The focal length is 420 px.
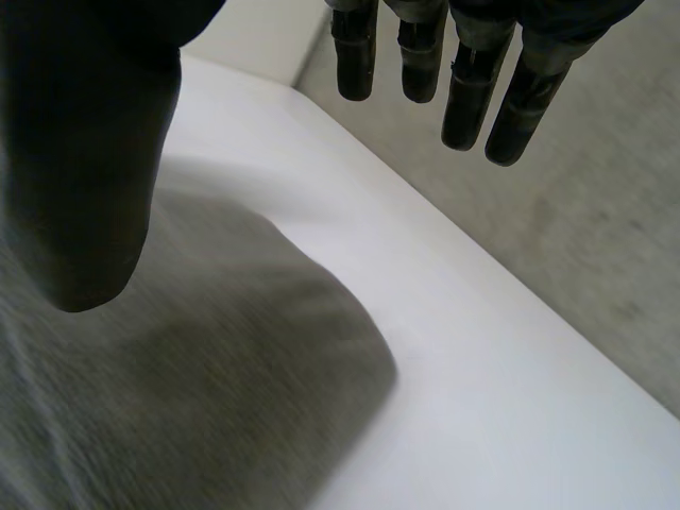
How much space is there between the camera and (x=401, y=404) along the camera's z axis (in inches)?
12.71

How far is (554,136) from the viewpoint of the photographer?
63.3cm

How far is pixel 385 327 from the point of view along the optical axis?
0.390 m

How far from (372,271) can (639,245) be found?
1.310ft

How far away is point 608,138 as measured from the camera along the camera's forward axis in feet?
1.937

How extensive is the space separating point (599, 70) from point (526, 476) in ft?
1.826

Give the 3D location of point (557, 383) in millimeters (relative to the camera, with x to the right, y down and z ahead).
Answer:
(251, 149, 471)

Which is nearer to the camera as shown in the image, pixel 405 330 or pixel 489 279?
pixel 405 330

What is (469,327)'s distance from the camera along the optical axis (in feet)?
1.544

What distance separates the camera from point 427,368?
375 millimetres

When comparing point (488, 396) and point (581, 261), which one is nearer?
point (488, 396)

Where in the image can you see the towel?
(182, 372)

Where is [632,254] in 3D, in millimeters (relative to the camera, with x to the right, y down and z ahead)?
(416, 4, 582)

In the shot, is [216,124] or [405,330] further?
[216,124]

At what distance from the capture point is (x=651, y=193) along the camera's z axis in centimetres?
56.4

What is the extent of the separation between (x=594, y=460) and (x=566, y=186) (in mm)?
393

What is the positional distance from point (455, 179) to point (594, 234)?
0.773 feet

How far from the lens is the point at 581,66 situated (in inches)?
23.72
